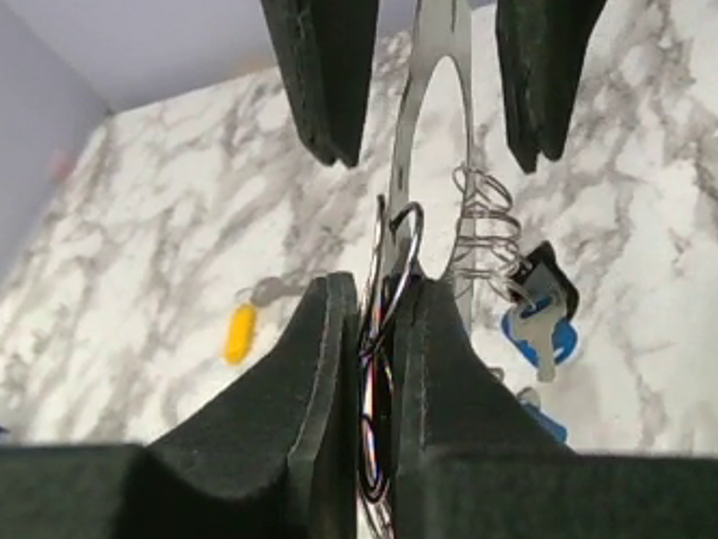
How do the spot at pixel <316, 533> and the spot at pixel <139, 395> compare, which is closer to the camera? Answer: spot at pixel <316, 533>
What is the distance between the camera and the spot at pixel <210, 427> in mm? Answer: 85
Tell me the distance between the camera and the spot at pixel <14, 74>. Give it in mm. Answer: 891
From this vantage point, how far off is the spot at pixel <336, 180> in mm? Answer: 676
